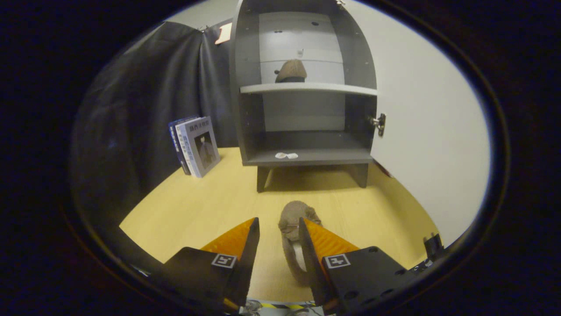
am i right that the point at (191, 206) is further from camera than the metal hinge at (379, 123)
Yes.
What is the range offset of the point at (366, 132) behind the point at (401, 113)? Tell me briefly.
The gap is 21.4 cm.
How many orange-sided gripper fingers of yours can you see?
I can see two orange-sided gripper fingers.
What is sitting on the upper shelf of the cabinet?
A small brown object
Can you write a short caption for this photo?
A robot gripper reaches toward a greyish-brown object on a light wooden surface in front of an open grey cabinet.
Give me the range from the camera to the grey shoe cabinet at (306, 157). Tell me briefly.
36.1 cm.
